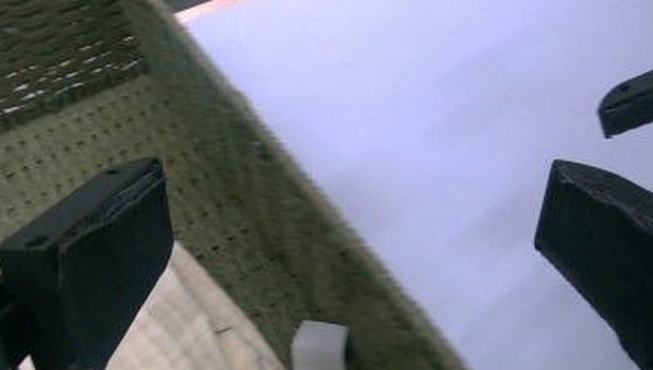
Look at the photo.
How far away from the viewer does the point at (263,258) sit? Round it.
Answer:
25 cm
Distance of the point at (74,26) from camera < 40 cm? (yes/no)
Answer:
yes
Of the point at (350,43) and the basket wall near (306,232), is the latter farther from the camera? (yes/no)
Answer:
no
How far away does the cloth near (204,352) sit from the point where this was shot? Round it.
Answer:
20 cm
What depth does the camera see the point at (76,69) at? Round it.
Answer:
31 cm
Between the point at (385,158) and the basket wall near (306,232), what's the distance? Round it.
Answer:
15 cm
